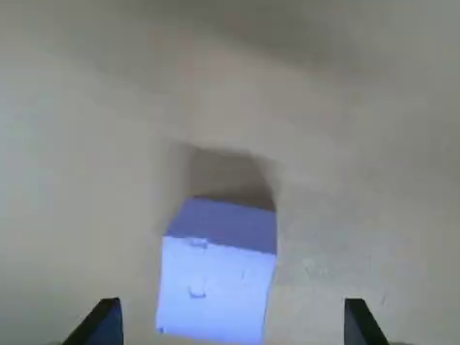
(1) Gripper vs the purple block in the camera picture: move up or move down to point straight at it? Return JSON.
Solution: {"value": "up"}
(2) Guess how far the purple block is from the lens. In cm, please. Return JSON.
Solution: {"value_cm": 18.1}
